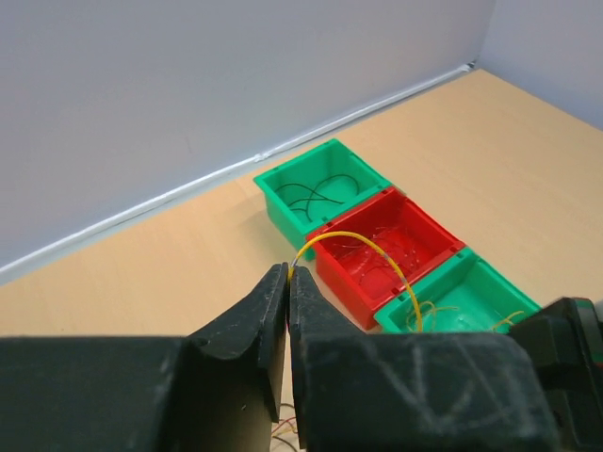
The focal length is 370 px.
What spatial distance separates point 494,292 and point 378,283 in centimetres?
13.4

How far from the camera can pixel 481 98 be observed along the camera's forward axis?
2.360 ft

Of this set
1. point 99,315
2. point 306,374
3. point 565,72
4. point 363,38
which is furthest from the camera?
point 565,72

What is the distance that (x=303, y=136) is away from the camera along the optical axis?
668 mm

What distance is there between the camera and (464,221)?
0.531 meters

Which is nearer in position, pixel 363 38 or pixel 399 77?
pixel 363 38

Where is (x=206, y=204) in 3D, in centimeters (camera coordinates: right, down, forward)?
(-15.0, -4.1, 56.9)

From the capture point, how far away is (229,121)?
0.568 meters

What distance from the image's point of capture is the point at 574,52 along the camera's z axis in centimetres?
65.1

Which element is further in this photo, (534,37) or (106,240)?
(534,37)

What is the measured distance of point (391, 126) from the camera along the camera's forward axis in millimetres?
673

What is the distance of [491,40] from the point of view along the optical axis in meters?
0.770

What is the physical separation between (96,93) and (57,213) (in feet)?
0.606

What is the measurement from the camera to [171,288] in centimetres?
47.9

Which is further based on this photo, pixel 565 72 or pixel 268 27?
pixel 565 72

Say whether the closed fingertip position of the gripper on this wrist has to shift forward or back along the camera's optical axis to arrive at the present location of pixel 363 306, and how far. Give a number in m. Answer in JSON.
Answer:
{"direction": "forward", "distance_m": 0.239}

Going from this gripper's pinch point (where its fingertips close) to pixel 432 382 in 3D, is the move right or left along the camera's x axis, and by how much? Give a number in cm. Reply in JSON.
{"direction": "right", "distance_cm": 1.7}

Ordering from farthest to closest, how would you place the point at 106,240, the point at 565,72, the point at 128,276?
the point at 565,72, the point at 106,240, the point at 128,276

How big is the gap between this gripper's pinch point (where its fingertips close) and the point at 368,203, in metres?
0.322

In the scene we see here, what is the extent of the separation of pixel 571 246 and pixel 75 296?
667mm

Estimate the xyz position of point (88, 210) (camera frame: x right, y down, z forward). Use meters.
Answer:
(-0.315, -0.030, 0.532)

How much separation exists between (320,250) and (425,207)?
8.58 inches

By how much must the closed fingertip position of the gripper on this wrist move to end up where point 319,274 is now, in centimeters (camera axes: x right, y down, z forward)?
(2.6, 3.9, 32.2)

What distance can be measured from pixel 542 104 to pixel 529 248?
36.4 centimetres

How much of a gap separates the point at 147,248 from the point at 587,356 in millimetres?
504

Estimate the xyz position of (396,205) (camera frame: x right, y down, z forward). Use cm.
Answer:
(12.3, -3.4, 49.5)

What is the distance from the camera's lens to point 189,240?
52.7 centimetres
